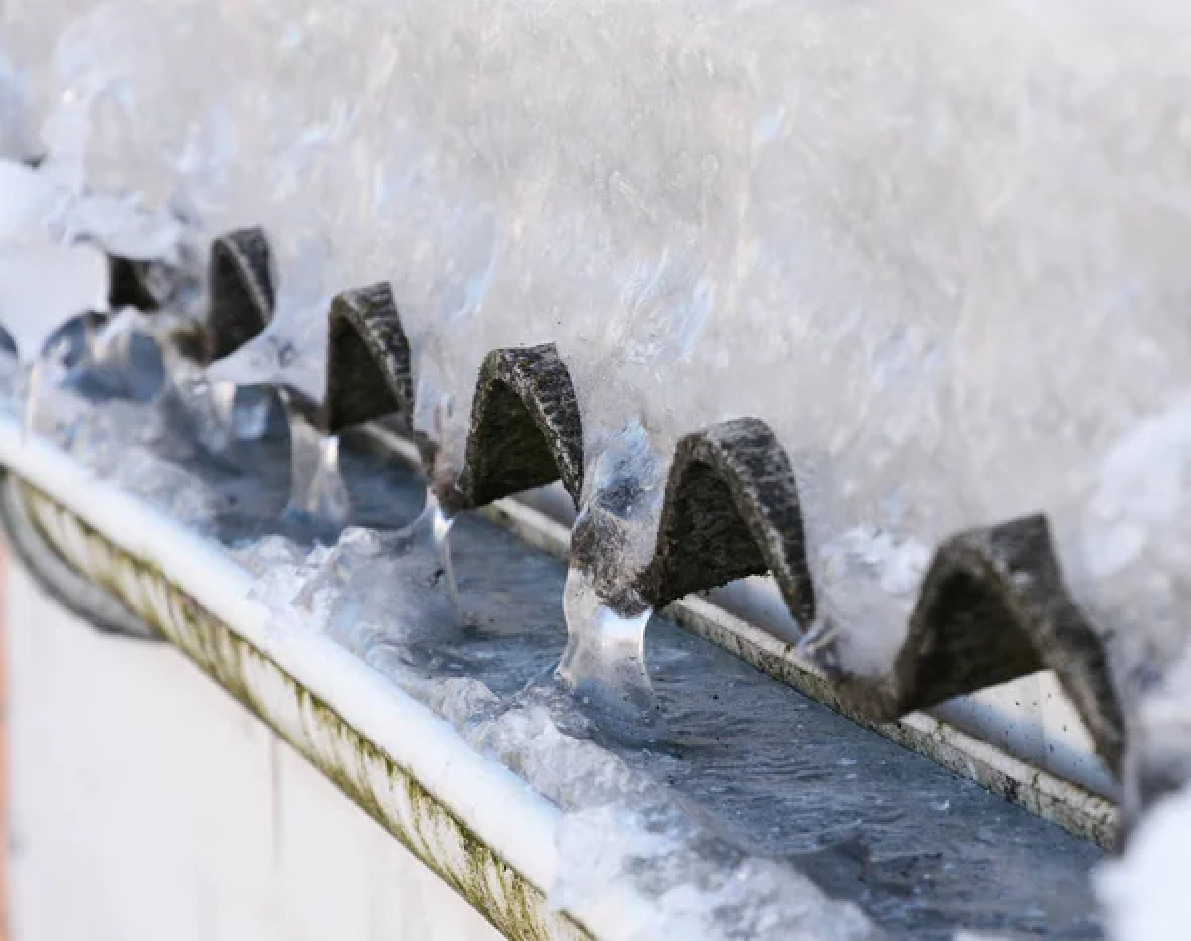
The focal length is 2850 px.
Need depth of the icicle near (612,594) from the camera. Answer in feet. Round it. Format: JSON
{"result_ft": 5}
Report the depth value at the gutter lip near (814,685). Answer in feet. Round it. Format: JSON
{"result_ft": 5}
